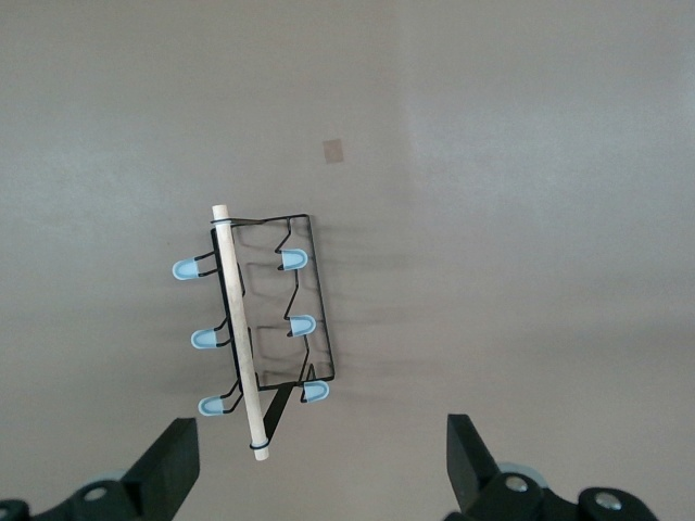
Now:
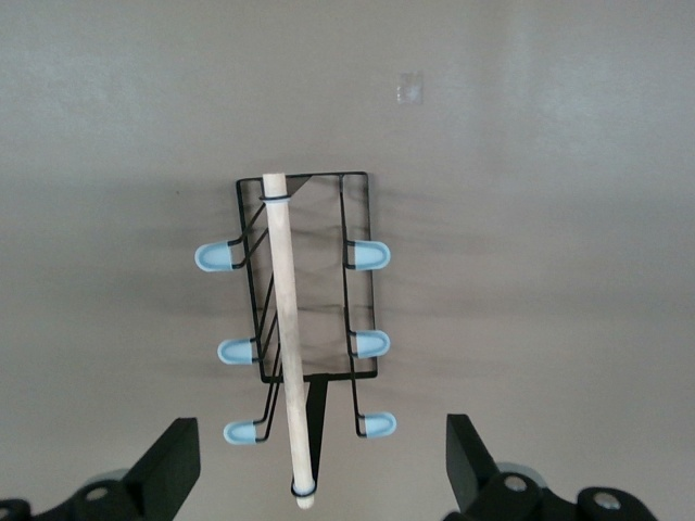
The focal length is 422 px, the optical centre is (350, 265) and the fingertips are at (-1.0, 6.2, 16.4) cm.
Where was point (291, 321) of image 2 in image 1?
[237, 305]
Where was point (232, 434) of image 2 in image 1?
[205, 408]
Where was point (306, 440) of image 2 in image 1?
[257, 401]
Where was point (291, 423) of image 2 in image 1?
[244, 387]
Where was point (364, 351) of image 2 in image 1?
[297, 331]
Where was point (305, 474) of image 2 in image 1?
[259, 430]
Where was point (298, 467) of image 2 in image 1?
[252, 424]
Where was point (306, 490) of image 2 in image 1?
[261, 444]
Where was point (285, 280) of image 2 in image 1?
[231, 275]
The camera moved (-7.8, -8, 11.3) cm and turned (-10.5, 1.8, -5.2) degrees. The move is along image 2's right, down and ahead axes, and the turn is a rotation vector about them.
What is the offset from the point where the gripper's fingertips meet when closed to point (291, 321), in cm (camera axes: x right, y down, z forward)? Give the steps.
Same point in image 1: (237, 305)
Lens distortion: small
Corrected for the turn = (237, 305) rotated by (10.5, -1.8, 5.2) degrees = (223, 216)
Parallax in y = 216 - 321 = -105 px
Pixels from centre = 216 - 265 = -49 px
Depth = (focal length * move down - pixels from centre * move ahead) / parallax = (422 * (-8) - (-49) * 11.3) / (-105) = (-3376 - (-553.7)) / (-105) = -2822.3 / (-105) = 26.9 cm
Right of the camera = (x - centre x) * depth / focal length = (291 - 350) * 26.9 / 422 = -3.8 cm
Down from the camera = (y - centre y) * depth / focal length = (321 - 265) * 26.9 / 422 = 3.6 cm
Offset = (right, down, depth) - fingertips = (-3.8, 3.6, 26.9) - (-1.0, 6.2, 16.4) = (-2.8, -2.6, 10.5) cm
Between the fingers? no
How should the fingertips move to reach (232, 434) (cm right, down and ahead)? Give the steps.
Same point in image 1: (205, 408)
Lens distortion: small
Corrected for the turn = (205, 408) rotated by (10.5, -1.8, 5.2) degrees = (188, 314)
Parallax in y = 314 - 434 = -120 px
Pixels from centre = 314 - 265 = 49 px
Depth = (focal length * move down - pixels from centre * move ahead) / parallax = (422 * (-8) - 49 * 11.3) / (-120) = (-3376 - 553.7) / (-120) = -3929.7 / (-120) = 32.7 cm
Right of the camera ~ -9.2 cm
Down from the camera ~ 13.3 cm
Offset = (right, down, depth) - fingertips = (-9.2, 13.3, 32.7) - (-1.0, 6.2, 16.4) = (-8.2, 7.1, 16.3) cm
Between the fingers? no
